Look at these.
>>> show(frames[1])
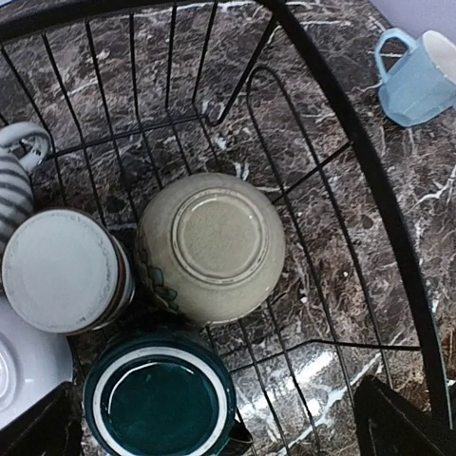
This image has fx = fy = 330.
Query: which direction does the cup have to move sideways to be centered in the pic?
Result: left
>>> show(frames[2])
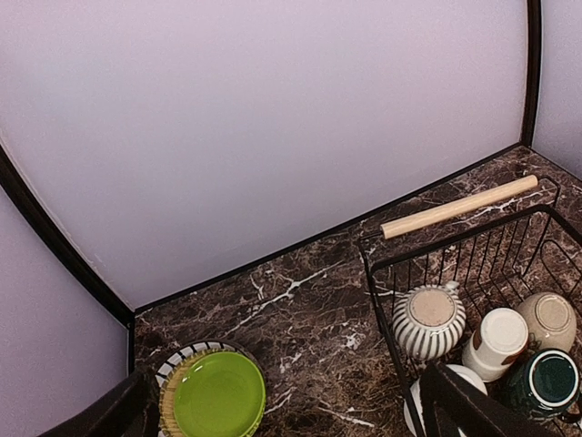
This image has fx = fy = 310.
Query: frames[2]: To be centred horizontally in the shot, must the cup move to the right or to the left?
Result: left
